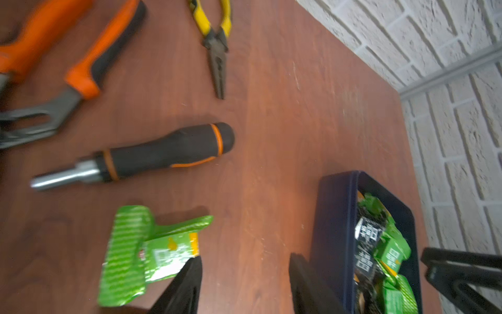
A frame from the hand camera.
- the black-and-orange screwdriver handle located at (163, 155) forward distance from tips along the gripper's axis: 2.9 inches.
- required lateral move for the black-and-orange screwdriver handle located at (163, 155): Left.
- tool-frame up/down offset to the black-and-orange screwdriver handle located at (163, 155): Up 1.0 inches.
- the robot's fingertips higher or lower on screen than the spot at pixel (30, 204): Lower.
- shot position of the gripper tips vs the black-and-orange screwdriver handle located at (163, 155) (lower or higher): Lower.
